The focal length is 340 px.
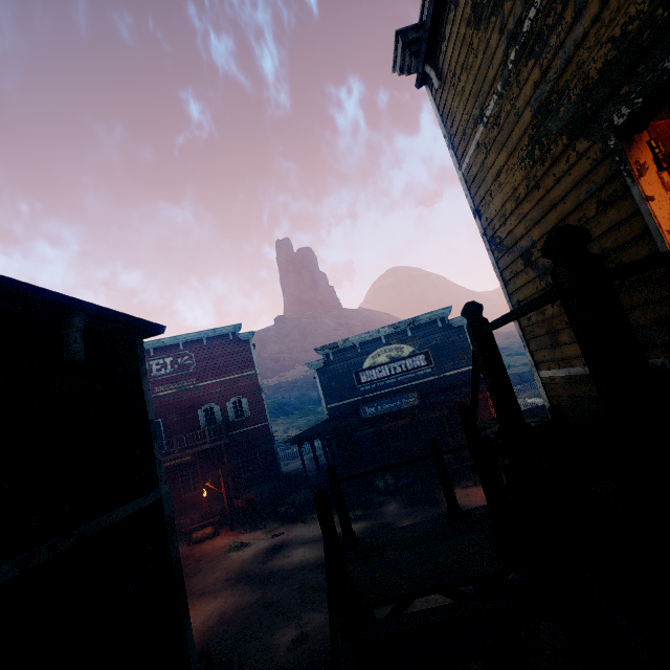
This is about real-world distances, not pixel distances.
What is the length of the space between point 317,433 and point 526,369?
3878 centimetres

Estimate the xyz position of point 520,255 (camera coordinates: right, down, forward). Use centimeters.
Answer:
(294, -125, 530)

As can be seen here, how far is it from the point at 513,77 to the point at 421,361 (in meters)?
17.5

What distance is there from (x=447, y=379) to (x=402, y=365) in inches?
110

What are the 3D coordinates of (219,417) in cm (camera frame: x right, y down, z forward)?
(-842, 598, 2438)

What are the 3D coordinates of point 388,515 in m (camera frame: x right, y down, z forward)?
(2.35, 7.89, 14.63)

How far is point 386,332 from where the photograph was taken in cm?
2138

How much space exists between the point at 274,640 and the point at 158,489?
765 cm

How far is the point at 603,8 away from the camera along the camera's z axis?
2.96 metres

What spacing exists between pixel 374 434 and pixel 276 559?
8134 mm

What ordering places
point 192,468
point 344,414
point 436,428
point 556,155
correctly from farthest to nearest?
point 192,468 → point 344,414 → point 436,428 → point 556,155

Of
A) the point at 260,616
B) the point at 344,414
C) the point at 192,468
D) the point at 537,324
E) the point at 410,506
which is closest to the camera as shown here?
the point at 537,324

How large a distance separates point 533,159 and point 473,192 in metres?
1.87

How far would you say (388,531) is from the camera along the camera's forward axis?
16.9ft

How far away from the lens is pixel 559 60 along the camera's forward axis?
355 cm

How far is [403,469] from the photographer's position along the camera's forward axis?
60.3ft

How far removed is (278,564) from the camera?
12867mm

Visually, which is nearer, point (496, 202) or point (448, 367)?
point (496, 202)

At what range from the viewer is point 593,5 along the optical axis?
303 centimetres

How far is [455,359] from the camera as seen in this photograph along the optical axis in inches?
801

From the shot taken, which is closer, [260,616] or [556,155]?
[556,155]

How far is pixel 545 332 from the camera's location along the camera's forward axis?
5.19m
